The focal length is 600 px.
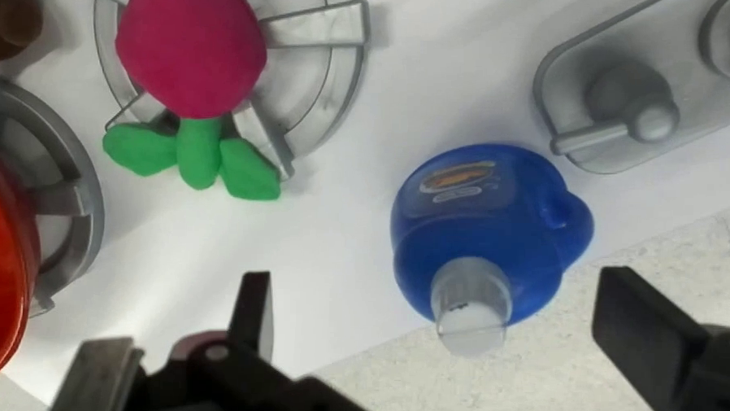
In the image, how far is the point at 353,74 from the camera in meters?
0.284

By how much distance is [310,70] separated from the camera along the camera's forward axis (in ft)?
0.952

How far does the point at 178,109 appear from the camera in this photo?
25.7 centimetres

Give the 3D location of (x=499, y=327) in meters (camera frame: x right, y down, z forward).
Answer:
(0.038, 0.035, 0.170)

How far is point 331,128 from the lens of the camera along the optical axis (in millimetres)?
295

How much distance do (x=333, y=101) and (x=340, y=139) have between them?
0.86 inches

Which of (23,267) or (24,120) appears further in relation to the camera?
(24,120)

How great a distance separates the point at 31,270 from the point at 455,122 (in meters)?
0.214

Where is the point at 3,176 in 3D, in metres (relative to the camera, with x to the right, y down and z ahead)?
(-0.169, -0.014, 0.270)

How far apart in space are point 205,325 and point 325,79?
0.168 meters

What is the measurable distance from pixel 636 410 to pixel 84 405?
0.918 meters

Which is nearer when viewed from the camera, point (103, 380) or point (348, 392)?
point (103, 380)

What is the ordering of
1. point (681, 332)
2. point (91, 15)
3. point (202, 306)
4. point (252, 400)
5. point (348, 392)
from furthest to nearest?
1. point (348, 392)
2. point (202, 306)
3. point (91, 15)
4. point (681, 332)
5. point (252, 400)

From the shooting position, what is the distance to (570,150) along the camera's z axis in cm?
26.1

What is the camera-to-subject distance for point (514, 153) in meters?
0.260

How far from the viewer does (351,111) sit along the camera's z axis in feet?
0.976

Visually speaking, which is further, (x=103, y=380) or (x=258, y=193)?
(x=258, y=193)

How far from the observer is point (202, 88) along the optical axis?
25.0 cm

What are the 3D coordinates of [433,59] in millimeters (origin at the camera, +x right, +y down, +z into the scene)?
(32, -68, 284)

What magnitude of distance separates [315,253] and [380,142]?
73mm

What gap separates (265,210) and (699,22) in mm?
216

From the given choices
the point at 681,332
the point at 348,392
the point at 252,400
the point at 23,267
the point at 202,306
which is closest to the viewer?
the point at 252,400

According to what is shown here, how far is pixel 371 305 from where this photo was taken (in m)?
0.331
